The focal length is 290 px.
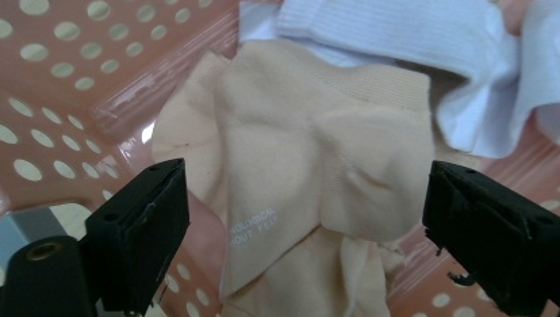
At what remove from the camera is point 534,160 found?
0.575 feet

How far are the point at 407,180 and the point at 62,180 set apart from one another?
0.418 ft

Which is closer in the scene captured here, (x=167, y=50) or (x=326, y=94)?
(x=326, y=94)

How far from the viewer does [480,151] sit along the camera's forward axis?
16.2 centimetres

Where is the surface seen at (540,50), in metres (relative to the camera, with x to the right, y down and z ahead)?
(0.128, -0.053, 0.143)

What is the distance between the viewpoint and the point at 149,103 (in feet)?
0.55

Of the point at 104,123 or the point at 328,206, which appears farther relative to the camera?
the point at 104,123

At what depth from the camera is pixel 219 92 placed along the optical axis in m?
0.13

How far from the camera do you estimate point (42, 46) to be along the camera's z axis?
116 mm

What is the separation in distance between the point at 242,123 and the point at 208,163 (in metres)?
0.04

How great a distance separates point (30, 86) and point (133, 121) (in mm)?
50

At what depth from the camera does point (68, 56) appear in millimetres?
127

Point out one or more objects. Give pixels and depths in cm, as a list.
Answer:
- beige sock (311, 165): 12.2 cm
- white sock (411, 38): 13.3 cm

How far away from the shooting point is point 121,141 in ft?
0.54

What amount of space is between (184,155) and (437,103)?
0.425ft

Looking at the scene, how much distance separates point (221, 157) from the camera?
0.508ft

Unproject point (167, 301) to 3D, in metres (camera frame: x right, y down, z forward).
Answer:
(-0.044, 0.055, 0.112)

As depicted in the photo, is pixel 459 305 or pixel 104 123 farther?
pixel 104 123
